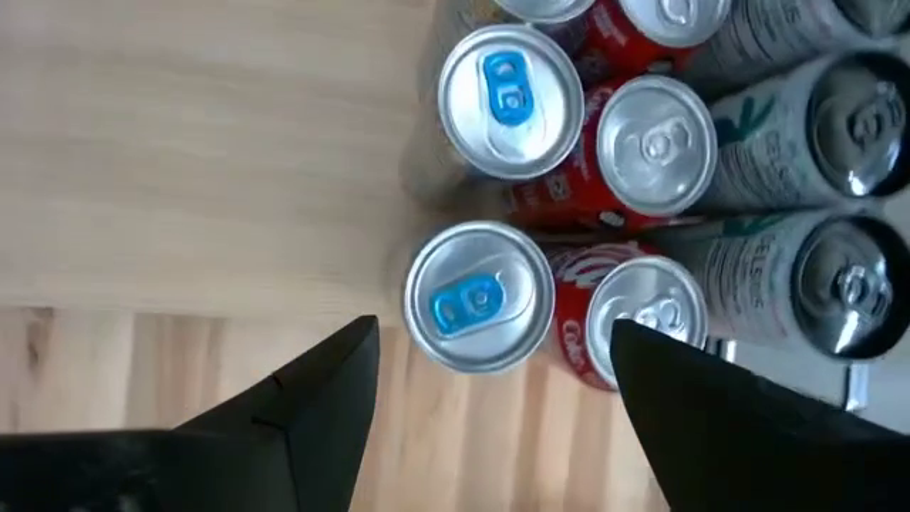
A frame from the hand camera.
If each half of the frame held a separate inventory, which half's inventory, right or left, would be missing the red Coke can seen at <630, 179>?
left
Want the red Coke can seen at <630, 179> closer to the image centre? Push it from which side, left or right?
right
